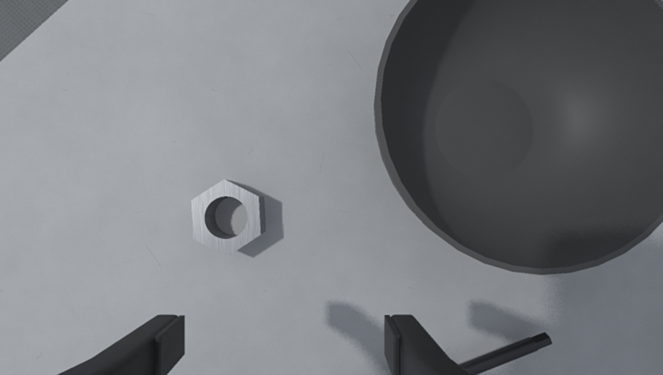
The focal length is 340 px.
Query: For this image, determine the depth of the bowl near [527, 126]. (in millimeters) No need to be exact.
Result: 219 millimetres
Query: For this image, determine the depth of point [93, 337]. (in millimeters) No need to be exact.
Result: 208 millimetres
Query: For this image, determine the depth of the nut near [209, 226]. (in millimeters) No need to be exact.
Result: 199 millimetres
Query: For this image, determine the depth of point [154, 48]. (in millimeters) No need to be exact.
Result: 215 millimetres
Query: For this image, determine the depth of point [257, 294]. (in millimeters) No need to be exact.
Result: 212 millimetres
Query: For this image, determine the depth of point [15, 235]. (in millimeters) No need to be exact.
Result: 208 millimetres
